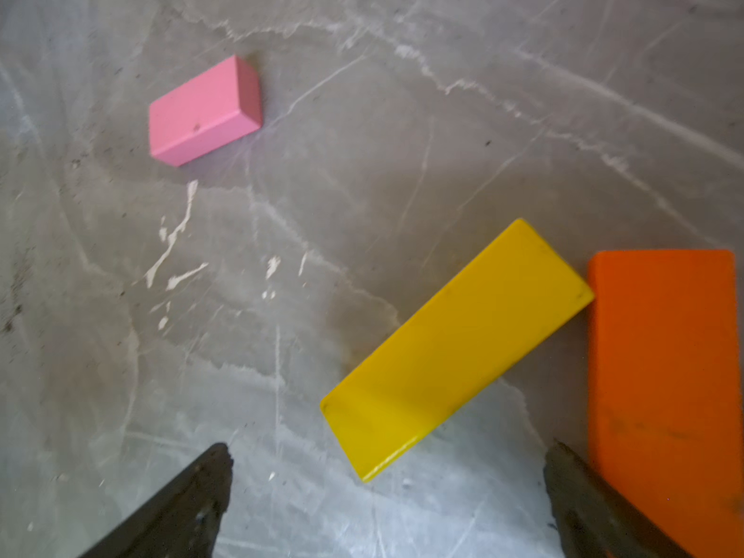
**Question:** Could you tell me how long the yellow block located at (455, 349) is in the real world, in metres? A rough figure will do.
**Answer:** approx. 0.08m

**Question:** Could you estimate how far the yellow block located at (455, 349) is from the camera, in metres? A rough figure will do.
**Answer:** approx. 0.09m

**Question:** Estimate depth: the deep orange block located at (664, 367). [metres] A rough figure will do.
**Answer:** approx. 0.08m

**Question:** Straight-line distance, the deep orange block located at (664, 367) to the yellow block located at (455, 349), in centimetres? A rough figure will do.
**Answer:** approx. 5cm

